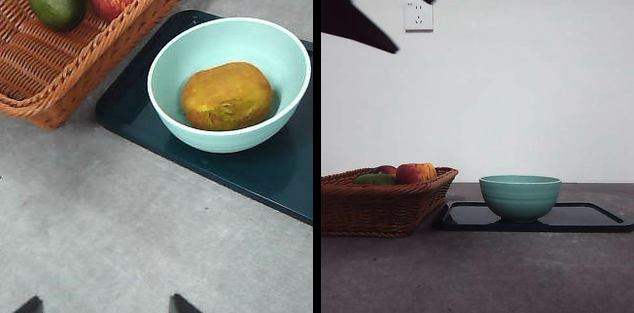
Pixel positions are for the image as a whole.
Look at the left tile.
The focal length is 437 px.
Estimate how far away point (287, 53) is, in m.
0.345
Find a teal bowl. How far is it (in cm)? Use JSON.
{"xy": [213, 41], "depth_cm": 37.6}
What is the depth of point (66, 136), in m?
0.428
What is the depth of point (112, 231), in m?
0.362
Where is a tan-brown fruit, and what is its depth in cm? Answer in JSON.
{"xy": [227, 95], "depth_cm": 34.0}
